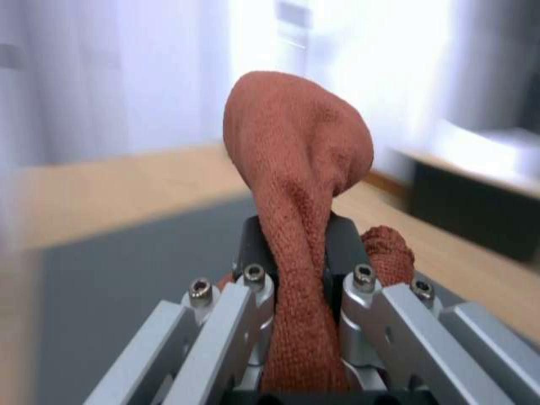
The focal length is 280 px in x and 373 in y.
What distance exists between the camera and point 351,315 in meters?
0.089

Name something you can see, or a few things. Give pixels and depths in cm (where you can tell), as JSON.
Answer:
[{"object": "rust-red towel", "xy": [298, 152], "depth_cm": 11.4}, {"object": "grey mat", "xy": [141, 253]}]

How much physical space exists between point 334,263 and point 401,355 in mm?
32

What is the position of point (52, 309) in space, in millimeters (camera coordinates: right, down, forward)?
(-235, 88, 301)

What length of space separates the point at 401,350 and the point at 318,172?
66 millimetres

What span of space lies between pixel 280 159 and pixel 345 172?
40 millimetres

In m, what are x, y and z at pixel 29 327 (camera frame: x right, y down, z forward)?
(-0.242, 0.095, 0.282)

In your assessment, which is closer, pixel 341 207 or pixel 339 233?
pixel 339 233

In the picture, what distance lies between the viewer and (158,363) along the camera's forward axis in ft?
0.222

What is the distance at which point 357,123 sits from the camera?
14.4 centimetres

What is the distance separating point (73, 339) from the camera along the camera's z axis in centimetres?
27.2

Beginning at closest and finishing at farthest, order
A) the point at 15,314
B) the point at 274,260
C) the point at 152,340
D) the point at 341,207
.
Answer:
the point at 152,340 → the point at 274,260 → the point at 15,314 → the point at 341,207

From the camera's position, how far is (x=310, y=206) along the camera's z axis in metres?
0.106

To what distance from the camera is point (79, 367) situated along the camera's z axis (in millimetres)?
248

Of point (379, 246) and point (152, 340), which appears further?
point (379, 246)

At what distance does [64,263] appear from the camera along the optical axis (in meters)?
0.362

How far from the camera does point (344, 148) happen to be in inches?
5.26

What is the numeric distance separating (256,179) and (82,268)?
346mm
